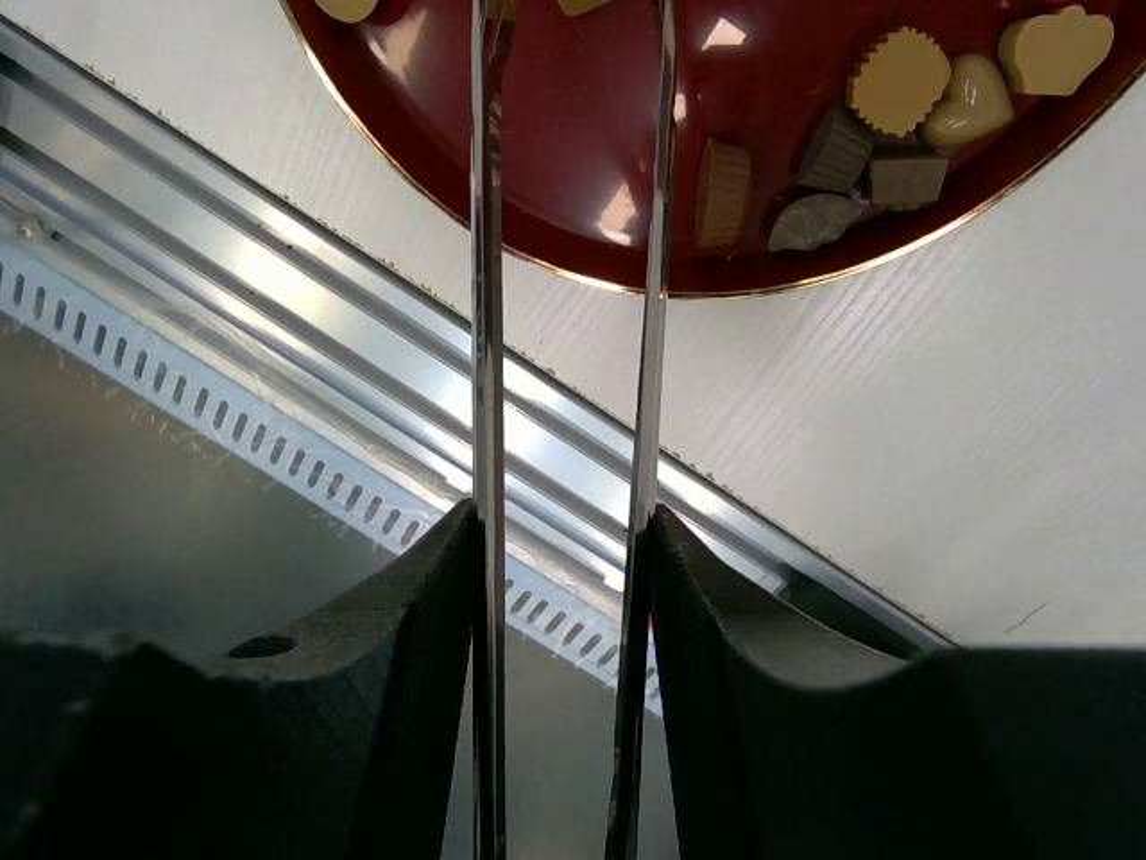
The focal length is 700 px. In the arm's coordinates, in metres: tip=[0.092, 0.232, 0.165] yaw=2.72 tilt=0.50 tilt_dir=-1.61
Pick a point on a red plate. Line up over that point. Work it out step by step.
Red plate: pixel (765, 63)
Spot straight below the gripper: (644, 323)
Error right in the image: about 0.038 m
Error up in the image: about 0.095 m
Image right, in the arm's axes = (cos(yaw), sin(yaw)) = (cos(2.72), sin(2.72)) = (-0.912, 0.409)
Image up, in the arm's axes = (-sin(yaw), cos(yaw)) = (-0.409, -0.912)
Move = error right * image right + error up * image up = 0.038 * (-0.912, 0.409) + 0.095 * (-0.409, -0.912) = (-0.074, -0.071) m
Goal = tip + move = (0.092, 0.232) + (-0.074, -0.071) = (0.018, 0.161) m
Distance to move = sqrt((-0.074)^2 + (-0.071)^2) = 0.103 m
Already lined up (within 0.02 m)? 0.103 >= 0.02, so no
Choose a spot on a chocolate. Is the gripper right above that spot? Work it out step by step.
Chocolate: pixel (837, 153)
Spot straight below the gripper: (644, 323)
Error right in the image: about 0.063 m
Error up in the image: about 0.067 m
Image right, in the arm's axes = (cos(yaw), sin(yaw)) = (cos(2.72), sin(2.72)) = (-0.912, 0.409)
Image up, in the arm's axes = (-sin(yaw), cos(yaw)) = (-0.409, -0.912)
Move = error right * image right + error up * image up = 0.063 * (-0.912, 0.409) + 0.067 * (-0.409, -0.912) = (-0.085, -0.035) m
Goal = tip + move = (0.092, 0.232) + (-0.085, -0.035) = (0.007, 0.197) m
Distance to move = sqrt((-0.085)^2 + (-0.035)^2) = 0.092 m
Lined up (within 0.02 m)? 0.092 >= 0.02, so no
